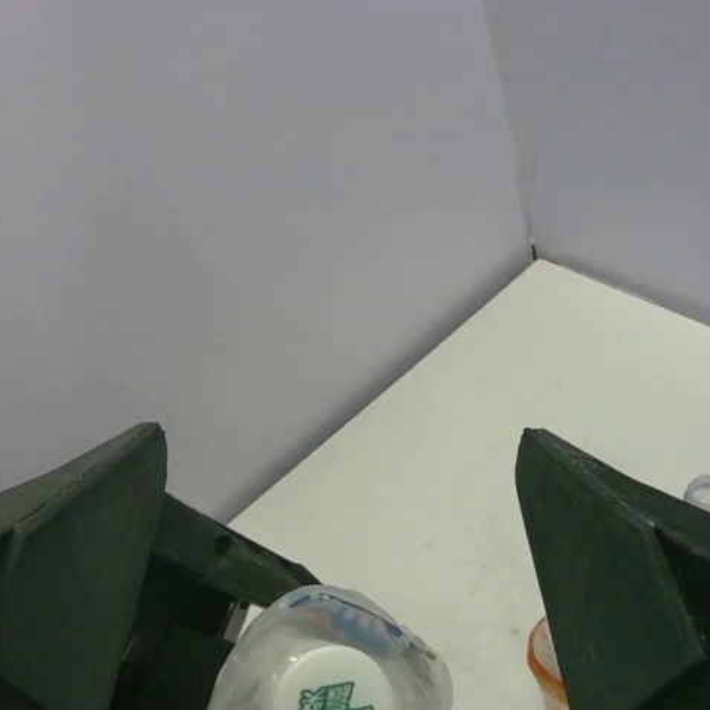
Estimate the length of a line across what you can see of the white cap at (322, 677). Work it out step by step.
Actual span ≈ 3.0 cm
Edges: (278, 677), (386, 677)
Span in the image = 386 - 278 = 108 px
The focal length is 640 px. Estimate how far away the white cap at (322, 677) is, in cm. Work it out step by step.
Distance = focal length · actual span / span in the image = 640 · 3.0 / 108 = 17.8 cm
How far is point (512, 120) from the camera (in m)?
0.870
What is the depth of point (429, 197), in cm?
84.8
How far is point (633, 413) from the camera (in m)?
0.769
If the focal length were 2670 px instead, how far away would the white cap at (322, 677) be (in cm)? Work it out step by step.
Distance = focal length · actual span / span in the image = 2670 · 3.0 / 108 = 74.2 cm
